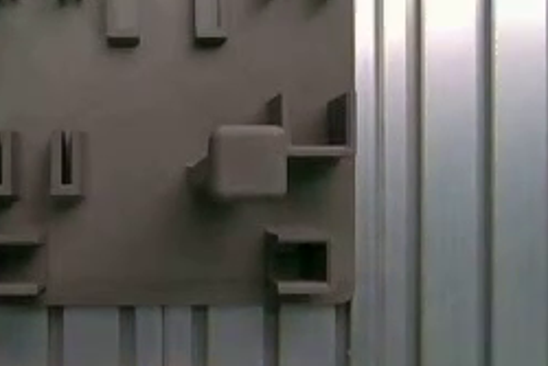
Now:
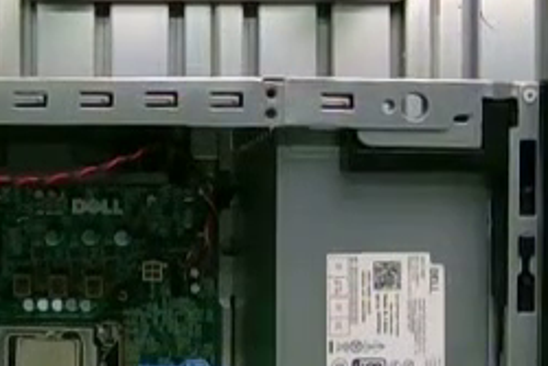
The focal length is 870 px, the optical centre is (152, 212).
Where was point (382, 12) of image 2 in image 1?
[328, 312]
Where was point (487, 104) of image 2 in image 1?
out of view
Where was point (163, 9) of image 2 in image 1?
[114, 310]
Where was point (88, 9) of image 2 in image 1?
[42, 312]
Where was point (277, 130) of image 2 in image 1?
out of view
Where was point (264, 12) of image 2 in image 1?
[212, 310]
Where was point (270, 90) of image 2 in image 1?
out of view
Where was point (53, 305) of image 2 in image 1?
out of view
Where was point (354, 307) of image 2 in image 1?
out of view
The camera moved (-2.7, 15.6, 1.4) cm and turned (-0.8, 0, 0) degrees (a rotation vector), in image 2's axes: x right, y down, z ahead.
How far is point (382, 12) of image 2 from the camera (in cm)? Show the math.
Same point in image 1: (328, 312)
Lens distortion: small
Corrected for the turn = (328, 312) rotated by (0.8, 0, 0) degrees = (328, 300)
Shift in y = 300 - 12 = 288 px
Pixels from centre = 300 - 212 = 88 px
Depth = (focal length * move down - pixels from centre * move ahead) / shift = (870 * 15.6 - 88 * 1.4) / 288 = (13572 - 123.2) / 288 = 13448.8 / 288 = 46.7 cm
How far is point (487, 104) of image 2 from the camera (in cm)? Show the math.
Same point in image 1: out of view, so can't triangulate
Depth ~ 29.8 cm
